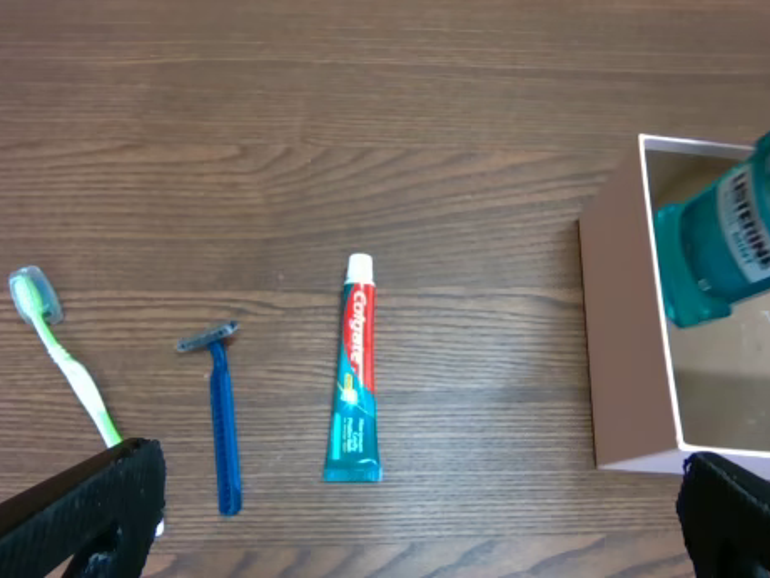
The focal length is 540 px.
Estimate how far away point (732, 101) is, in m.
0.486
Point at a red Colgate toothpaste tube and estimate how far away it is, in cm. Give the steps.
Location: (353, 460)
Edges: (353, 254), (353, 481)
Size in the image = 481 - 254 = 227 px
Real size ≈ 14.4 cm
Depth = focal length × real size / size in the image = 540 × 14.4 / 227 = 34.3 cm
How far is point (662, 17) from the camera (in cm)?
52.3
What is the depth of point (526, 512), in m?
0.330
